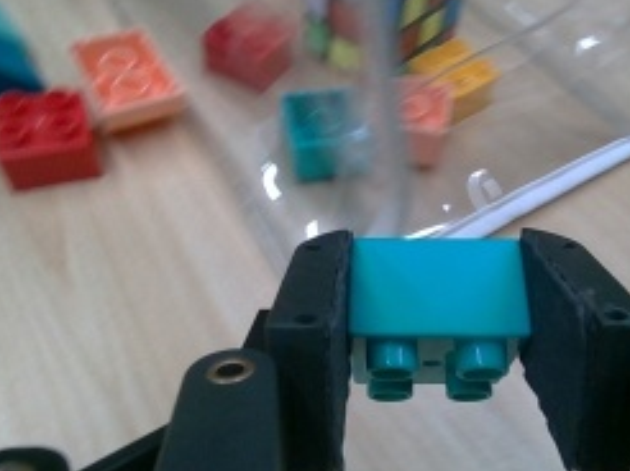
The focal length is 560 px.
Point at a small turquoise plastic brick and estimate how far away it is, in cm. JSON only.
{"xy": [439, 326], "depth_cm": 9.0}
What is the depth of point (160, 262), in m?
0.199
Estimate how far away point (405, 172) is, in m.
0.146
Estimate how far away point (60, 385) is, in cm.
16.8
